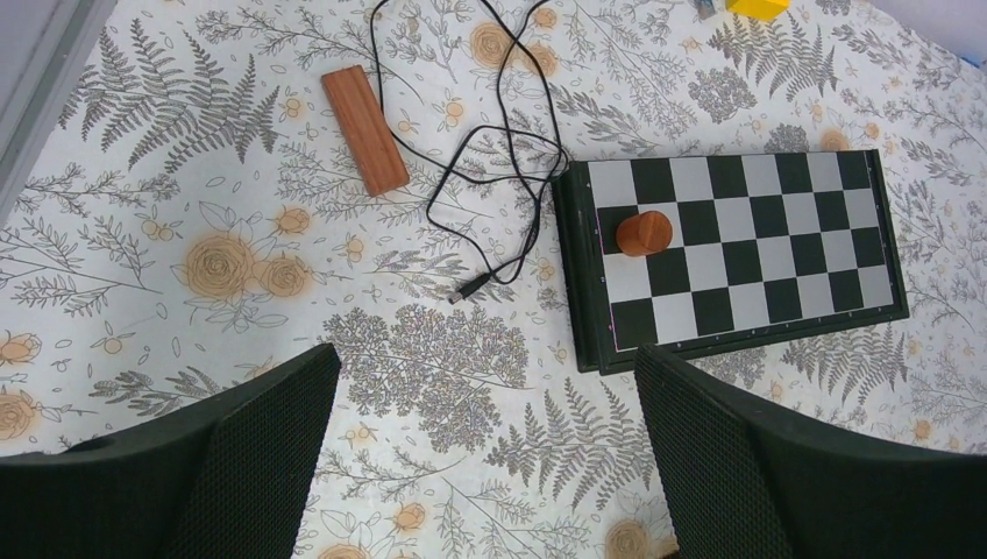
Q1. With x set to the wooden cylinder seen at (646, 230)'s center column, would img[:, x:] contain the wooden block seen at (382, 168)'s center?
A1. no

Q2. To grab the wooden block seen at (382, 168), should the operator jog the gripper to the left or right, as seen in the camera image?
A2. left

